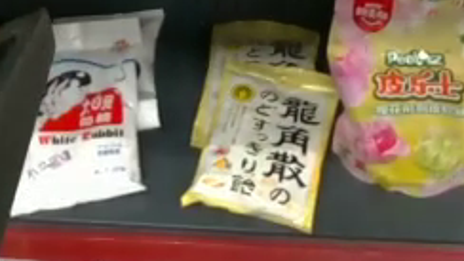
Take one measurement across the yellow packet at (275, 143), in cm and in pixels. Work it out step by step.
Real size ≈ 12.0 cm
Endpoints: (212, 130), (323, 154)
Apparent size = √((323 − 212)² + (154 − 130)²) = 114 px
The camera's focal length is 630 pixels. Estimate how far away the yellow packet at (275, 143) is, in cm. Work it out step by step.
Depth = focal length × real size / apparent size = 630 × 12.0 / 114 = 66.3 cm
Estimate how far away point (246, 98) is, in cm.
70.4
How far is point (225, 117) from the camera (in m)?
0.685
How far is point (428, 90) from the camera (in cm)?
57.7
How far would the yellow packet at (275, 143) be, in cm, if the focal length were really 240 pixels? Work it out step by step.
Depth = focal length × real size / apparent size = 240 × 12.0 / 114 = 25.3 cm
